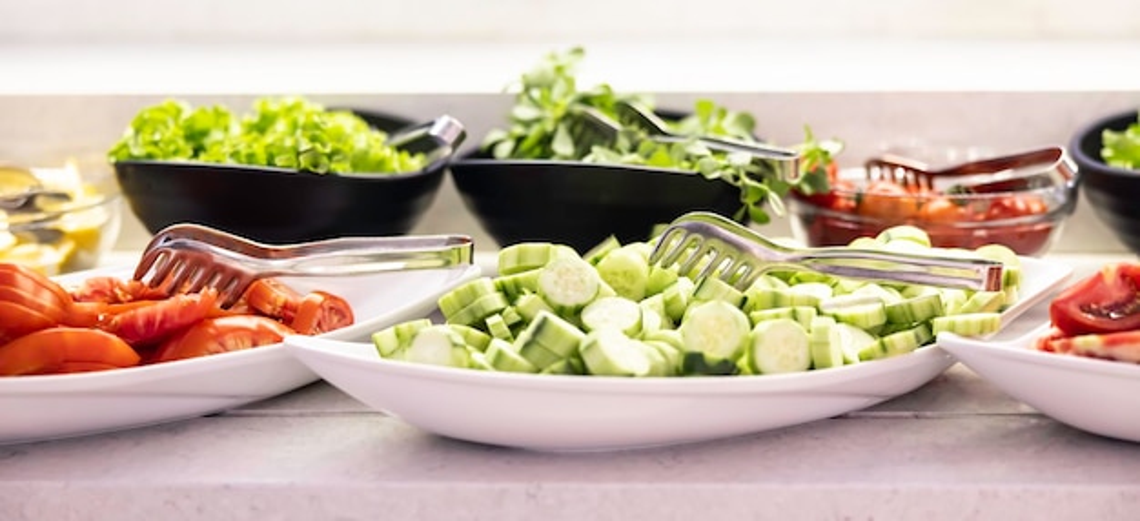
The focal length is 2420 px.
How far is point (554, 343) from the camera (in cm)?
127.5
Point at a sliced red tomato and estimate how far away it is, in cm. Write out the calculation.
Pixel: (221, 337)
Endpoints: (155, 352), (288, 326)
Apparent size = sqrt((288 - 155)^2 + (352 - 326)^2) = 136 px
Physical size ≈ 7.6 cm
Distance = focal length * physical size / apparent size = 2420 * 7.6 / 136 = 135.2 cm
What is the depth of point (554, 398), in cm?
124.7
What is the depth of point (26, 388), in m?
1.28
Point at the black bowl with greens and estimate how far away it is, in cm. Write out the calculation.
Pixel: (286, 188)
Endpoints: (122, 192), (439, 181)
Apparent size = sqrt((439 - 122)^2 + (192 - 181)^2) = 317 px
Physical size ≈ 22.0 cm
Distance = focal length * physical size / apparent size = 2420 * 22.0 / 317 = 167.9 cm
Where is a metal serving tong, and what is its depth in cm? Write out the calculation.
Pixel: (767, 255)
Endpoints: (658, 241), (1000, 277)
Apparent size = sqrt((1000 - 658)^2 + (277 - 241)^2) = 344 px
Physical size ≈ 19.8 cm
Distance = focal length * physical size / apparent size = 2420 * 19.8 / 344 = 139.3 cm
